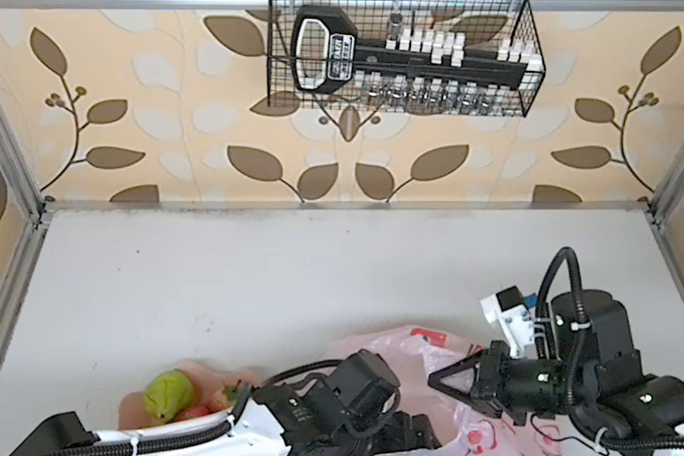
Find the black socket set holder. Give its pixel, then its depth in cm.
(329, 55), 85.6 cm
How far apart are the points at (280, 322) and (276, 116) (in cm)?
34.6
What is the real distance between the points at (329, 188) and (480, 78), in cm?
43.3
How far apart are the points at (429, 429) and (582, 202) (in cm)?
70.6
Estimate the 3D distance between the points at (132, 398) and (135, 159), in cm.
48.0
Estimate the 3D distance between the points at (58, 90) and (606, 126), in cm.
91.9
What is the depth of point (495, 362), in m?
0.684
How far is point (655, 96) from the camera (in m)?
1.081
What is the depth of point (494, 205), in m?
1.253
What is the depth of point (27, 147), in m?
1.170
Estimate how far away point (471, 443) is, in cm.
74.0
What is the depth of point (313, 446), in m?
0.619
